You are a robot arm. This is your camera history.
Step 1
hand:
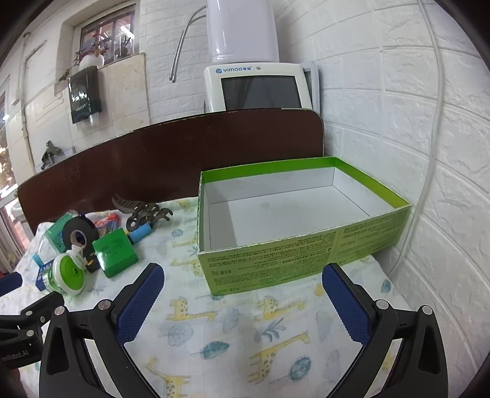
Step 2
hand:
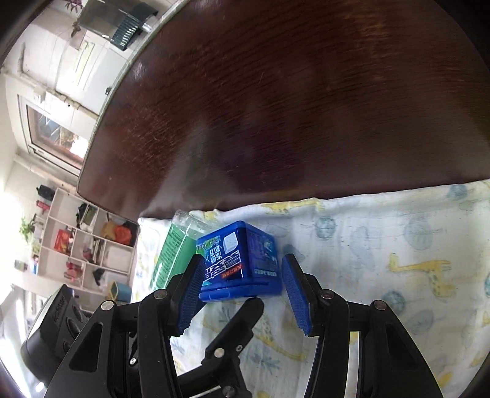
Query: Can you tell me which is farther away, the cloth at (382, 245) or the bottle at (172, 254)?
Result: The bottle.
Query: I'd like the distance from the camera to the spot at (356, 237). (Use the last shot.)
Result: Approximately 128 mm.
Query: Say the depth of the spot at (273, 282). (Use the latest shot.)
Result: Approximately 129 mm.
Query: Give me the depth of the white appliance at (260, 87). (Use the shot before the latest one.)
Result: Approximately 313 mm.
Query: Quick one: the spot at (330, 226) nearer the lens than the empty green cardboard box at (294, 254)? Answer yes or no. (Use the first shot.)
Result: No.
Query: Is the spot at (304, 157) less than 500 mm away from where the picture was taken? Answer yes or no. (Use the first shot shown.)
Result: Yes.
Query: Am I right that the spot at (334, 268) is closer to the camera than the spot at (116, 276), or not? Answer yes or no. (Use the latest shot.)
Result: Yes.
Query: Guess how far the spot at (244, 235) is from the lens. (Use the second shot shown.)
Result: Approximately 125 mm.
